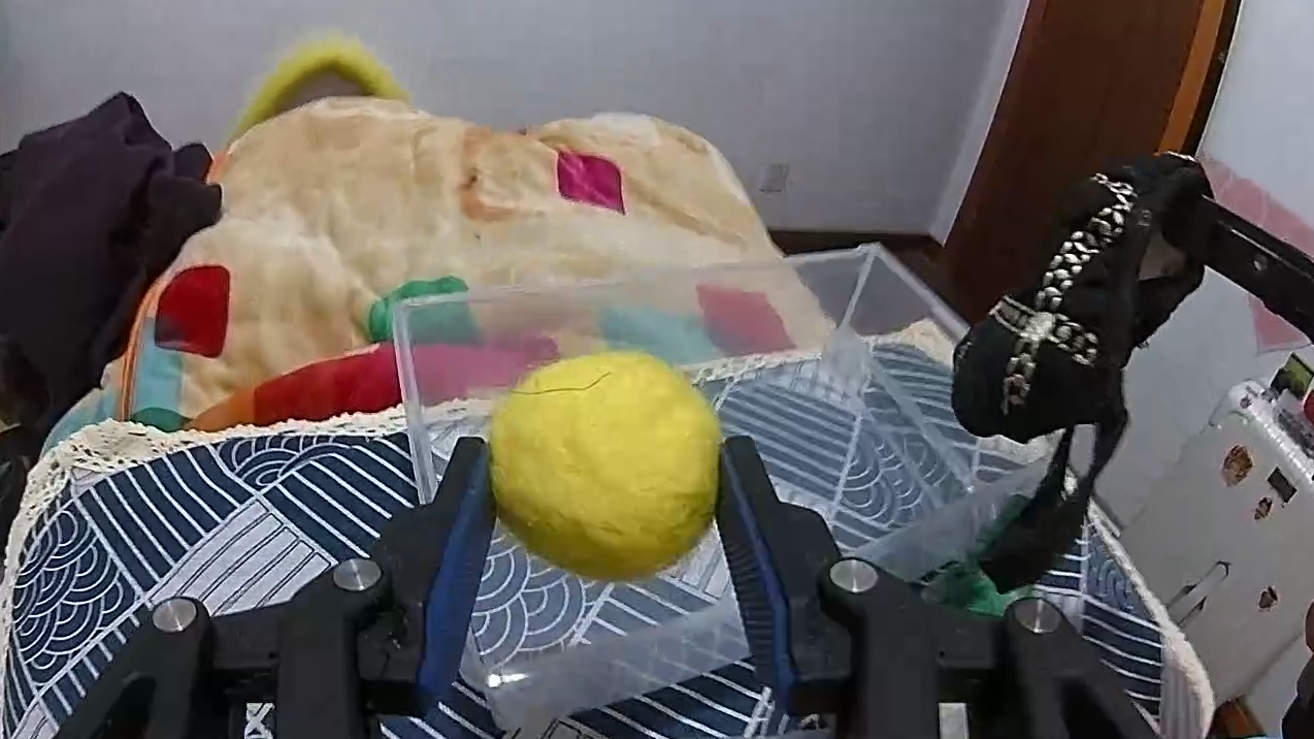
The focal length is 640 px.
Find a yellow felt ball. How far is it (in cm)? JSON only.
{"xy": [604, 446], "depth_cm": 10.2}
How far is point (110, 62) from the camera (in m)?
1.029
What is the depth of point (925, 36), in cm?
174.6
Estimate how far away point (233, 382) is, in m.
0.464
